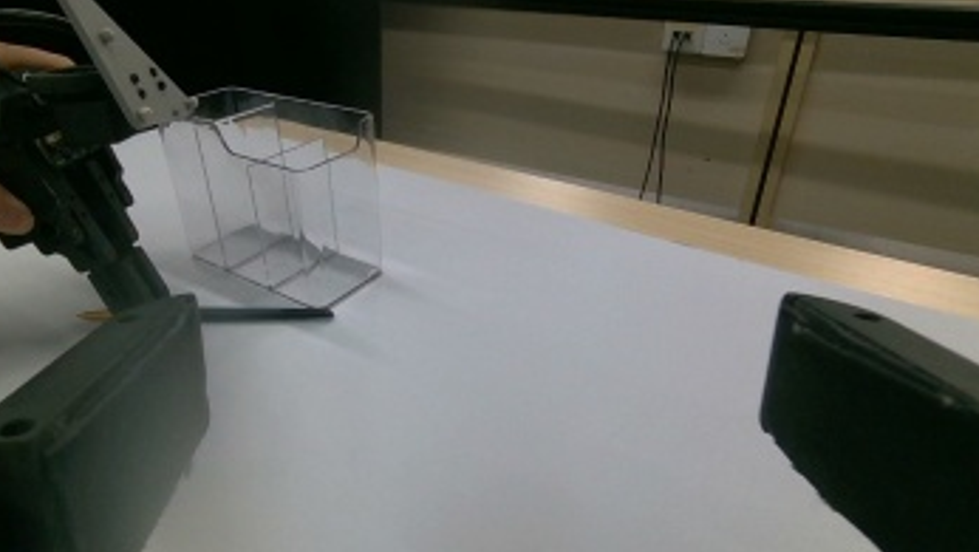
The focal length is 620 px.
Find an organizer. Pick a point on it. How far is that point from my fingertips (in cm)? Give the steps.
Where the fingertips would meet: pixel (475, 315), depth ≈ 11.2 cm
Organizer: pixel (287, 188), depth ≈ 31.4 cm
Ahead = object depth - fingertip depth = 31.4 - 11.2 = 20.2 cm
Right of the fingertips ≈ -8.0 cm
Down from the fingertips ≈ -5.3 cm
Straight-line distance = √(ahead² + right² + down²) = √(20.2² + (-8.0)² + (-5.3)²) = 22.4 cm
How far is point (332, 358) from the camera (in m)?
0.314
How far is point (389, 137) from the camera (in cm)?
183.7
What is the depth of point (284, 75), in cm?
122.9
